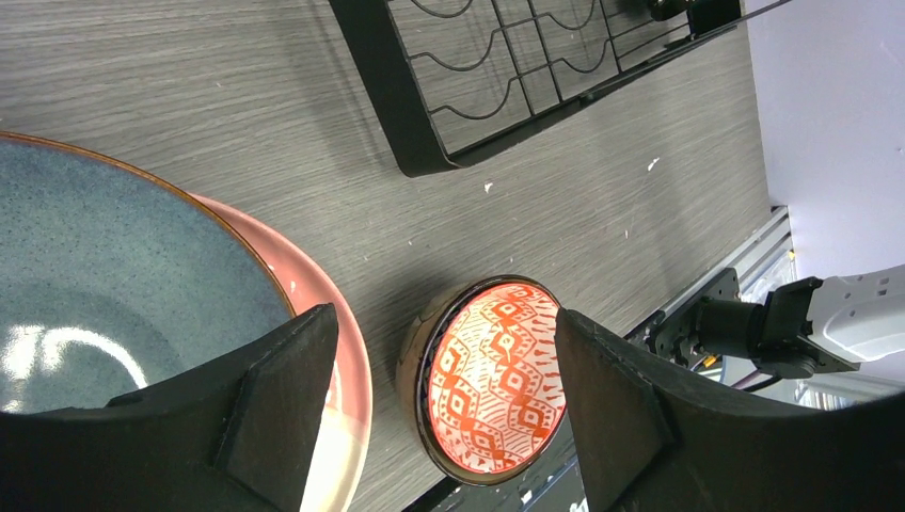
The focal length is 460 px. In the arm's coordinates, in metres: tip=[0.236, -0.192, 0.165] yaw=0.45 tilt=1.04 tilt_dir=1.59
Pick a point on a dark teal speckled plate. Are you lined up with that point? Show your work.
Dark teal speckled plate: at (140, 288)
Spot straight below the gripper: (297, 294)
Error right in the image ≈ -0.080 m
Error up in the image ≈ 0.007 m
Image right, in the arm's axes = (cos(yaw), sin(yaw)) = (cos(0.45), sin(0.45)) = (0.900, 0.435)
Image up, in the arm's axes = (-sin(yaw), cos(yaw)) = (-0.435, 0.900)
Move = error right * image right + error up * image up = -0.080 * (0.900, 0.435) + 0.007 * (-0.435, 0.900) = (-0.075, -0.028) m
Goal = tip + move = (0.236, -0.192) + (-0.075, -0.028) = (0.161, -0.220) m
Distance to move = sqrt((-0.075)^2 + (-0.028)^2) = 0.080 m
Lined up (within 0.02 m)? 0.080 >= 0.02, so no
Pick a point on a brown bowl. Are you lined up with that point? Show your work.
Brown bowl: at (479, 386)
Spot straight below the gripper: (297, 294)
Error right in the image ≈ 0.123 m
Error up in the image ≈ -0.068 m
Image right, in the arm's axes = (cos(yaw), sin(yaw)) = (cos(0.45), sin(0.45)) = (0.900, 0.435)
Image up, in the arm's axes = (-sin(yaw), cos(yaw)) = (-0.435, 0.900)
Move = error right * image right + error up * image up = 0.123 * (0.900, 0.435) + (-0.068) * (-0.435, 0.900) = (0.140, -0.008) m
Goal = tip + move = (0.236, -0.192) + (0.140, -0.008) = (0.376, -0.200) m
Distance to move = sqrt(0.140^2 + (-0.008)^2) = 0.140 m
Lined up (within 0.02 m)? 0.140 >= 0.02, so no
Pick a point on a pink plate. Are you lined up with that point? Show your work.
Pink plate: at (337, 463)
Spot straight below the gripper: (297, 294)
Error right in the image ≈ 0.004 m
Error up in the image ≈ -0.083 m
Image right, in the arm's axes = (cos(yaw), sin(yaw)) = (cos(0.45), sin(0.45)) = (0.900, 0.435)
Image up, in the arm's axes = (-sin(yaw), cos(yaw)) = (-0.435, 0.900)
Move = error right * image right + error up * image up = 0.004 * (0.900, 0.435) + (-0.083) * (-0.435, 0.900) = (0.040, -0.073) m
Goal = tip + move = (0.236, -0.192) + (0.040, -0.073) = (0.276, -0.265) m
Distance to move = sqrt(0.040^2 + (-0.073)^2) = 0.083 m
Lined up (within 0.02 m)? 0.083 >= 0.02, so no
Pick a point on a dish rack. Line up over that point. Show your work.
Dish rack: at (481, 68)
Spot straight below the gripper: (297, 294)
Error right in the image ≈ 0.125 m
Error up in the image ≈ 0.160 m
Image right, in the arm's axes = (cos(yaw), sin(yaw)) = (cos(0.45), sin(0.45)) = (0.900, 0.435)
Image up, in the arm's axes = (-sin(yaw), cos(yaw)) = (-0.435, 0.900)
Move = error right * image right + error up * image up = 0.125 * (0.900, 0.435) + 0.160 * (-0.435, 0.900) = (0.043, 0.198) m
Goal = tip + move = (0.236, -0.192) + (0.043, 0.198) = (0.279, 0.006) m
Distance to move = sqrt(0.043^2 + 0.198^2) = 0.203 m
Lined up before the move (within 0.02 m)? 0.203 >= 0.02, so no
